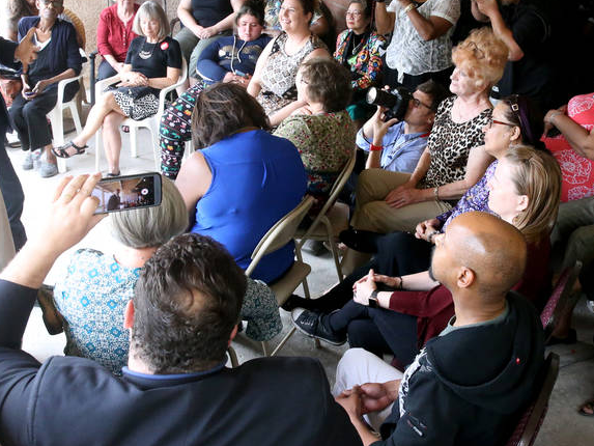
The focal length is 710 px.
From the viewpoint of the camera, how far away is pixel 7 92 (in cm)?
482

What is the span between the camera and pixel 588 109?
3.30m

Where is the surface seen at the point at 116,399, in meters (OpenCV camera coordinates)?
(-0.28, 0.27, 1.16)

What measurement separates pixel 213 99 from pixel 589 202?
1773 millimetres

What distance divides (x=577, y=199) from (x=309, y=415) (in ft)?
7.99

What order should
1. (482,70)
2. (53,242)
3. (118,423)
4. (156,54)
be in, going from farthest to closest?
(156,54) → (482,70) → (53,242) → (118,423)

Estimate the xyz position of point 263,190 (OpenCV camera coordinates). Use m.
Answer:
(-0.11, -0.11, 2.50)

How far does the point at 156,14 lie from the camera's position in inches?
180

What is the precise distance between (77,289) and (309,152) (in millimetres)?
1352

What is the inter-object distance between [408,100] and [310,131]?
1076 millimetres

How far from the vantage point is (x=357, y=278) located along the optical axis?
108 inches

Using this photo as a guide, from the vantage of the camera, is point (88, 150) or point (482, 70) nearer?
point (482, 70)

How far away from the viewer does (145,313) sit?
124 centimetres

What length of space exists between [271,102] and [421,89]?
3.37 feet

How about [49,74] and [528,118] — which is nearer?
[528,118]

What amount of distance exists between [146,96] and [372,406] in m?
3.23

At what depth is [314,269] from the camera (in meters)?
3.59

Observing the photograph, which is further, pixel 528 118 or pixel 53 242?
pixel 528 118

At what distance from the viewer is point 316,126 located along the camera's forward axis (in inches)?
119

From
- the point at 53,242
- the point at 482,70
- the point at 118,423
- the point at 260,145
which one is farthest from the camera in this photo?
the point at 482,70

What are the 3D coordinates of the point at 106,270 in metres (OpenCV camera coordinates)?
(-0.47, 0.11, 1.84)

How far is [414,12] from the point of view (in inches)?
159

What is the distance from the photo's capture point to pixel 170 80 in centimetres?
464
